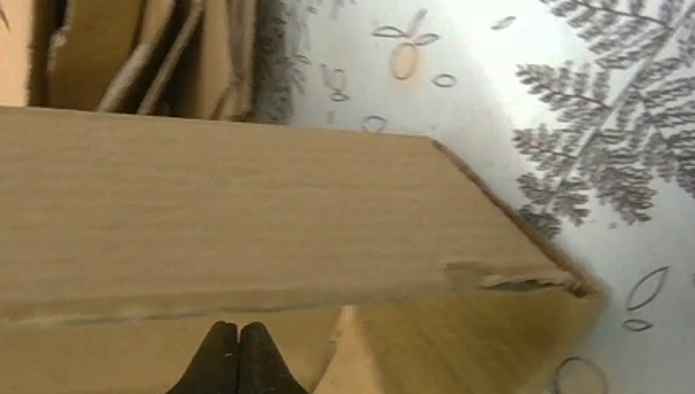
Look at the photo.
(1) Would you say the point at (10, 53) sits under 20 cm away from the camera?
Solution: no
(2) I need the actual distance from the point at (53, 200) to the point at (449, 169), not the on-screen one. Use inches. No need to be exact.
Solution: 3 in
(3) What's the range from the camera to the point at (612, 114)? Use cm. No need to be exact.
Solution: 12 cm
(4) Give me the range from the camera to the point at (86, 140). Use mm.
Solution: 107 mm
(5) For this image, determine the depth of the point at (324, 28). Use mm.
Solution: 191 mm
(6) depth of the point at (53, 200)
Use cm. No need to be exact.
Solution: 9 cm
